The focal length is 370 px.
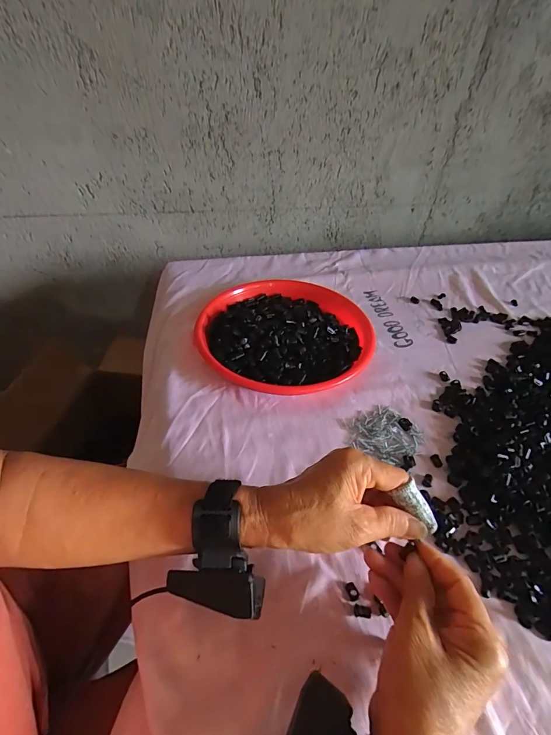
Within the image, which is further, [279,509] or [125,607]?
[125,607]

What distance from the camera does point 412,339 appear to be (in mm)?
577

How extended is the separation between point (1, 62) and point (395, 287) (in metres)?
0.76

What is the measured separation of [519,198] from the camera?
3.331 ft

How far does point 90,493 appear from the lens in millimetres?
281

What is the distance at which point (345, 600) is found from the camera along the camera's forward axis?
1.046ft

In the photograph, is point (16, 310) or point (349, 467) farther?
point (16, 310)

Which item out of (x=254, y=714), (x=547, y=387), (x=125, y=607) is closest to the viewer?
(x=254, y=714)

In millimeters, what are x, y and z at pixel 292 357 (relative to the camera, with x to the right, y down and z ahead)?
(22, -14, 493)

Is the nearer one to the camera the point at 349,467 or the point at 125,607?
the point at 349,467

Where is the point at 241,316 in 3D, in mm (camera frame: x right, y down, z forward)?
(-49, -74, 545)

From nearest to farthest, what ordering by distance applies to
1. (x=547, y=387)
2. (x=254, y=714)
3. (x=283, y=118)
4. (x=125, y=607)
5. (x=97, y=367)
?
(x=254, y=714)
(x=125, y=607)
(x=547, y=387)
(x=283, y=118)
(x=97, y=367)

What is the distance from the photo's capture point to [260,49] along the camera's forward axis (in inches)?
26.52

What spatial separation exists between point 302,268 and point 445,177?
0.52 meters

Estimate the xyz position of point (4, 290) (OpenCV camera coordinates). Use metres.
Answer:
(-0.633, -0.179, 0.867)

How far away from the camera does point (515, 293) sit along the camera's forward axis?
0.69m

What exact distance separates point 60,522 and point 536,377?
1.891 feet

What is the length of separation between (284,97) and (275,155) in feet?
0.34

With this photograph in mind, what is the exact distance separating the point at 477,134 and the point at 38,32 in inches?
35.12

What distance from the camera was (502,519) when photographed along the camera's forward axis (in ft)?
1.20

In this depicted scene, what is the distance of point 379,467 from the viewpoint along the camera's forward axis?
28.9 centimetres

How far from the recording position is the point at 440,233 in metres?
1.04

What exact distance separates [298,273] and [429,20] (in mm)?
538
